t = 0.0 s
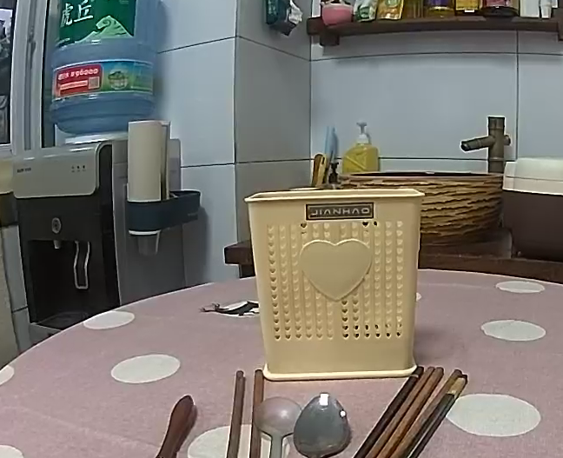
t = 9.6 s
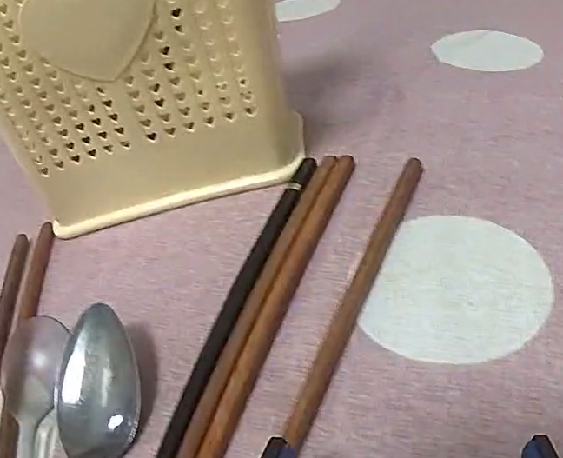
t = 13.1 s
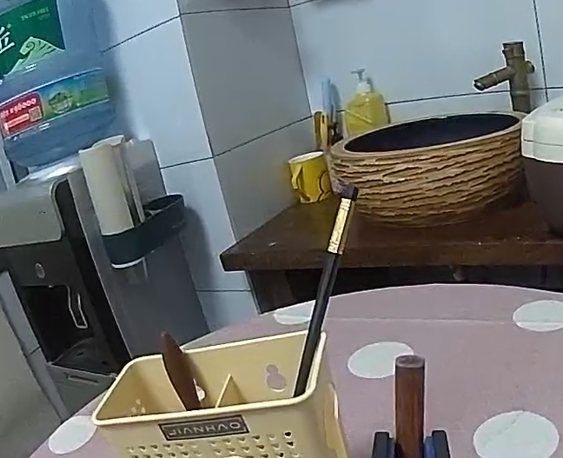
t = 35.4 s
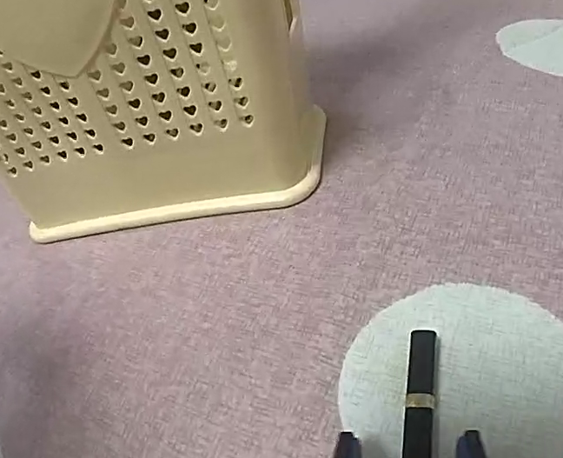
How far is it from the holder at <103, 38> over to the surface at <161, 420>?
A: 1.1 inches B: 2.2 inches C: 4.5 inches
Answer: C
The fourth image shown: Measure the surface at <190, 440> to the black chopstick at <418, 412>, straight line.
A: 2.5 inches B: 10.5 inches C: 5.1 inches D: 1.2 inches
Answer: A
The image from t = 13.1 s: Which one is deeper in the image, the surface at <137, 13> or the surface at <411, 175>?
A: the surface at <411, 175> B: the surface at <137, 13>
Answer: B
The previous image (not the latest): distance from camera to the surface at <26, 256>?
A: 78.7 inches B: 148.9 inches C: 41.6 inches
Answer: C
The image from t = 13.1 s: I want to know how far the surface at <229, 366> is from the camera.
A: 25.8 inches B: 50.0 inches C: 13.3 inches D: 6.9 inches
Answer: C
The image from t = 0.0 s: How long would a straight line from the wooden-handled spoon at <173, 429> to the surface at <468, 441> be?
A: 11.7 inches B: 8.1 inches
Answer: B
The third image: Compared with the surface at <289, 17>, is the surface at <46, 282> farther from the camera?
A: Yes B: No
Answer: B
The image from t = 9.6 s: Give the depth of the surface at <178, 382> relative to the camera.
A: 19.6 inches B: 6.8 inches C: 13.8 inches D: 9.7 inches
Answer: B
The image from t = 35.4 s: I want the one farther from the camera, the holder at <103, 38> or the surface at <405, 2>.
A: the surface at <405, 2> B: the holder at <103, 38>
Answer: A
